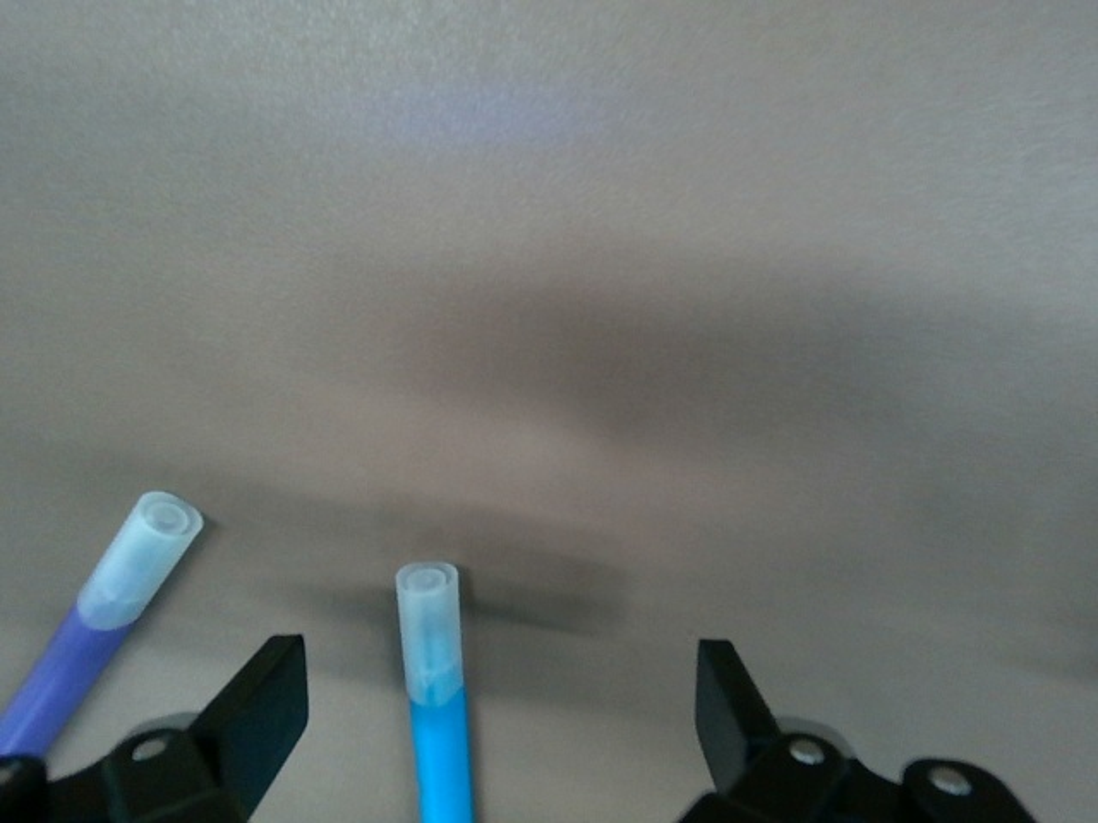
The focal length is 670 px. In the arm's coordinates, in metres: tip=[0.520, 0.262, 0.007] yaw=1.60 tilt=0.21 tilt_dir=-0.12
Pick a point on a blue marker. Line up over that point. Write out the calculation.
Blue marker: pixel (438, 686)
Going straight down, the gripper lands at: (513, 625)
Offset right in the picture ≈ -0.019 m
Offset up in the picture ≈ -0.012 m
Picture right, in the arm's axes = (cos(yaw), sin(yaw)) = (cos(1.60), sin(1.60)) = (-0.029, 1.000)
Picture up, in the arm's axes = (-sin(yaw), cos(yaw)) = (-1.000, -0.029)
Move = offset right · picture right + offset up · picture up = -0.019 · (-0.029, 1.000) + (-0.012) · (-1.000, -0.029) = (0.013, -0.019) m
New position = tip + move = (0.520, 0.262) + (0.013, -0.019) = (0.533, 0.243) m
Distance to move = √(0.013² + (-0.019)²) = 0.023 m
Lined up already (within 0.02 m)? 0.023 ≥ 0.02, so no
